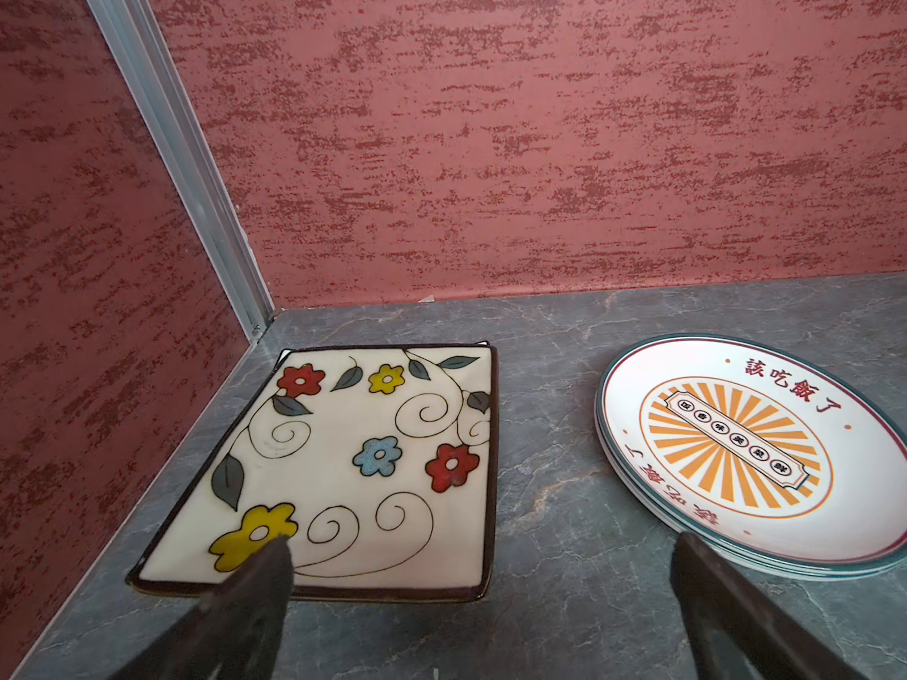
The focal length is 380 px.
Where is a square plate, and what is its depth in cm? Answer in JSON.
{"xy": [354, 459], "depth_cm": 28.7}
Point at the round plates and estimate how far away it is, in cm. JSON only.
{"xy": [753, 454], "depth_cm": 28.0}
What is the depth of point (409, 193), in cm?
45.3
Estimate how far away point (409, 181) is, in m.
0.445
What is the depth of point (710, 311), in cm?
44.3
